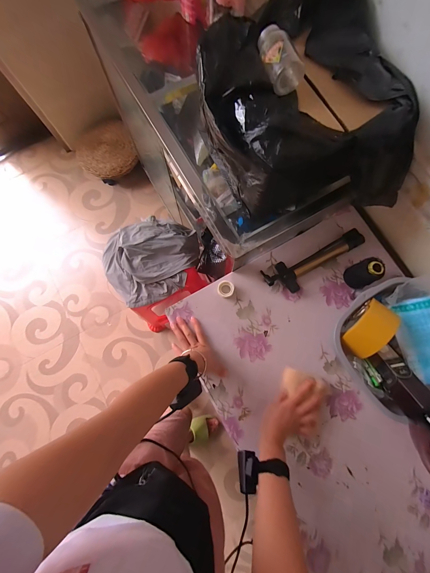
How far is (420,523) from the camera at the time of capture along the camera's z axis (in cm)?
53.4

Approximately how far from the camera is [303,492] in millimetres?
551

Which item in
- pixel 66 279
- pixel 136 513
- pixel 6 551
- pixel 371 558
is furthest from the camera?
pixel 66 279

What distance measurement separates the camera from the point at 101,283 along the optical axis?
4.849ft

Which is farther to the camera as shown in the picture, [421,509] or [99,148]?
[99,148]

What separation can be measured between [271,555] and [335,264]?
0.59m

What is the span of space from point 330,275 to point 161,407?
0.52m

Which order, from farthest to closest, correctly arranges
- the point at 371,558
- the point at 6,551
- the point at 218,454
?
the point at 218,454, the point at 371,558, the point at 6,551

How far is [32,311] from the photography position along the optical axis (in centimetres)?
132.2

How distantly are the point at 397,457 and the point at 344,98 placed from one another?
75.3cm

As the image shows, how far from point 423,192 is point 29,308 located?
167.3 cm

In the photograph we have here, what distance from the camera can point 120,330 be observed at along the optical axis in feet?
4.41

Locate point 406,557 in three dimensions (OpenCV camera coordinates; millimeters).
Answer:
(407, 576, 522)

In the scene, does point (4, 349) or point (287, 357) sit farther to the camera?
point (4, 349)

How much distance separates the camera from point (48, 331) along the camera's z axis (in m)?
1.32

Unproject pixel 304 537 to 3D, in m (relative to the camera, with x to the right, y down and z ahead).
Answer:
(0.192, 0.541, 0.529)

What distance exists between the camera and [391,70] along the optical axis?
436 millimetres

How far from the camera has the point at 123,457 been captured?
12.02 inches

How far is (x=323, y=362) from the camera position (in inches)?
23.92

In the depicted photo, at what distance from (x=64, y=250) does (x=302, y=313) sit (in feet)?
4.54

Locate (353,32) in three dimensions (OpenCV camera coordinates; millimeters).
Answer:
(249, -456, 440)

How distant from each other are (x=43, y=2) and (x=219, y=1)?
0.98 metres

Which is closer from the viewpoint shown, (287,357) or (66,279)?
(287,357)
